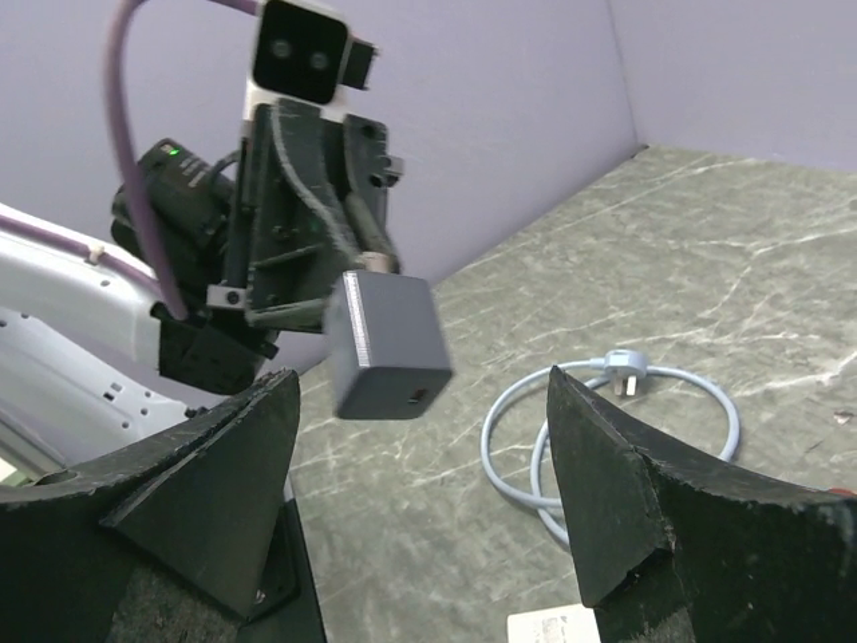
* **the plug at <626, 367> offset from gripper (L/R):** 6.6 inches right
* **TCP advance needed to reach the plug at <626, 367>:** 7.2 inches
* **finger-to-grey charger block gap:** 0.7 inches
